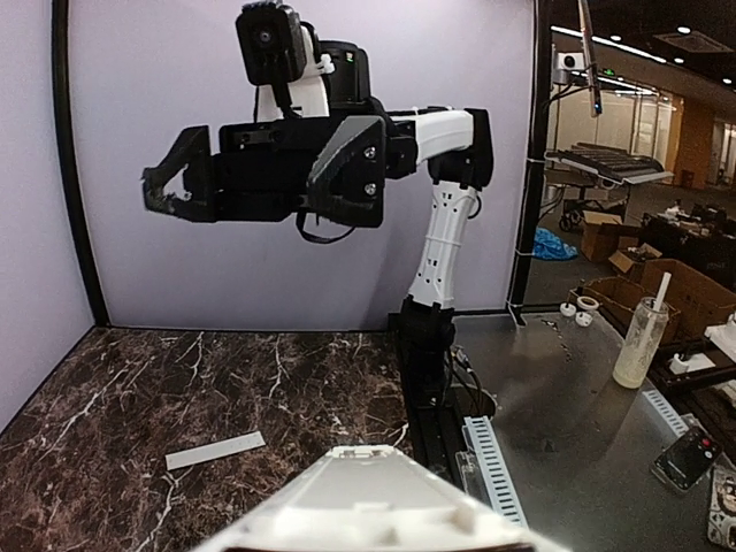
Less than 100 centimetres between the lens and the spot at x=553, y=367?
yes
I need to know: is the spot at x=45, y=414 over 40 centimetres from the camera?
yes
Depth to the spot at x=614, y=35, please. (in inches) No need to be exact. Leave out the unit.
141
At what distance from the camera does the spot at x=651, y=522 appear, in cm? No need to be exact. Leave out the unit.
35
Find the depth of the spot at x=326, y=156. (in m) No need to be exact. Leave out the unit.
0.18
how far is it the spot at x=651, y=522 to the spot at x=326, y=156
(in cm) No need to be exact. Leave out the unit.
58
